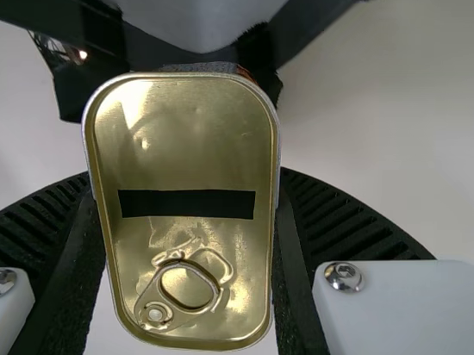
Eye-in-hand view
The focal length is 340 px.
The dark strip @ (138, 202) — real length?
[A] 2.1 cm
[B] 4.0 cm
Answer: [B] 4.0 cm
